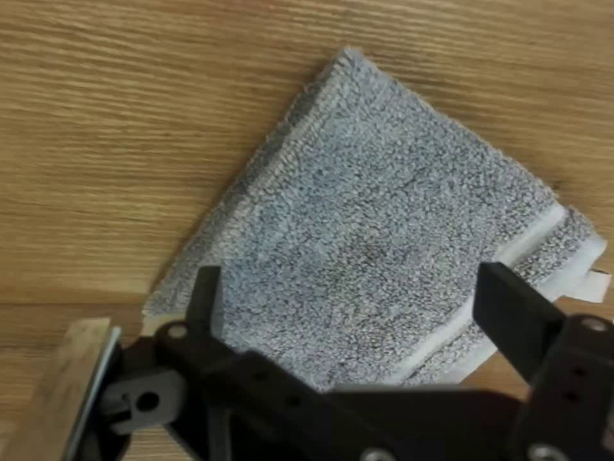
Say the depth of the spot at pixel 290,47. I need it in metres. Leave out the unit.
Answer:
0.214
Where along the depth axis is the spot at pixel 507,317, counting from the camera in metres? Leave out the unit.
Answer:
0.147
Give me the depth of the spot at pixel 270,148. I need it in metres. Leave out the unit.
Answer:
0.222
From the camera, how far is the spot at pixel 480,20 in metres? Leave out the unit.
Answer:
0.222
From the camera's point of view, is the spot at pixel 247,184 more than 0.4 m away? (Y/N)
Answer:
N
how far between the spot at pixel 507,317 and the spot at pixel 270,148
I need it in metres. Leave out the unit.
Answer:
0.127
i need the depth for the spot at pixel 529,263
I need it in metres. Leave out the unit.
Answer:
0.253
